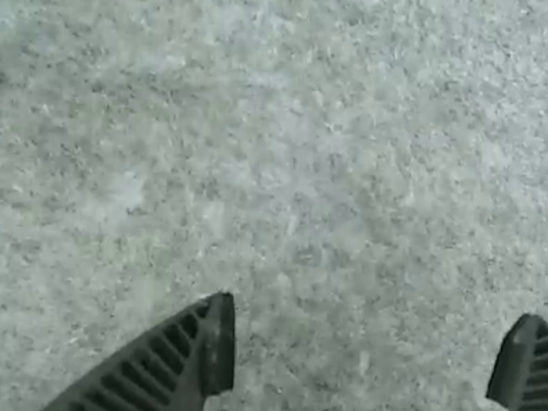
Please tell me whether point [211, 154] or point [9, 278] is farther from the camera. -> point [211, 154]
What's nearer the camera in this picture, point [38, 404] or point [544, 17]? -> point [38, 404]
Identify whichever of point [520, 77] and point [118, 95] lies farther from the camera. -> point [520, 77]
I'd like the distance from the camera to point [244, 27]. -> approx. 7.7 inches
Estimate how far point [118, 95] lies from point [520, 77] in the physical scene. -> approx. 5.9 inches
